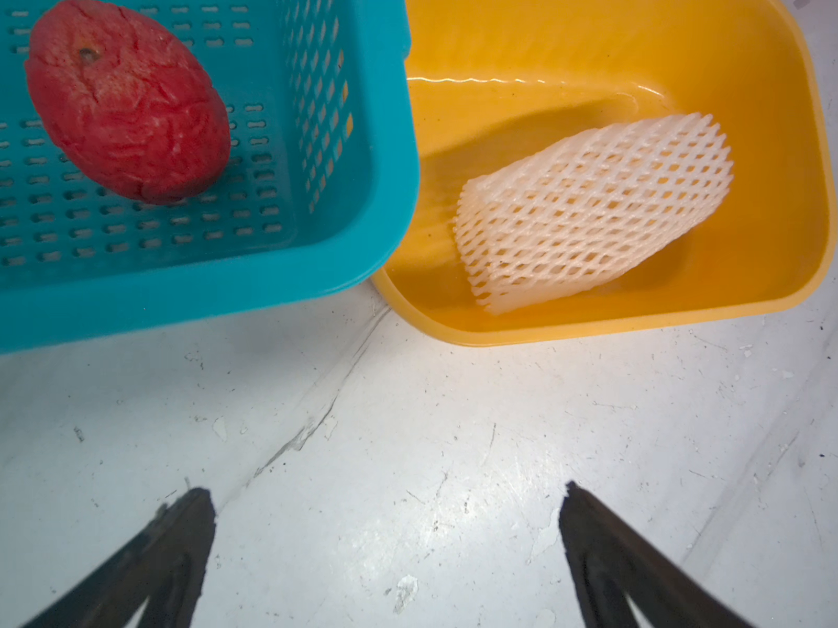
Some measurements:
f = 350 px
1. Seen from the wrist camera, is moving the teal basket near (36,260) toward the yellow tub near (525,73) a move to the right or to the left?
right
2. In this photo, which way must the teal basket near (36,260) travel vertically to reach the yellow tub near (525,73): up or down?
up
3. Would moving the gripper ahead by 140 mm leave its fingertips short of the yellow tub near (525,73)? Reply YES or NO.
YES
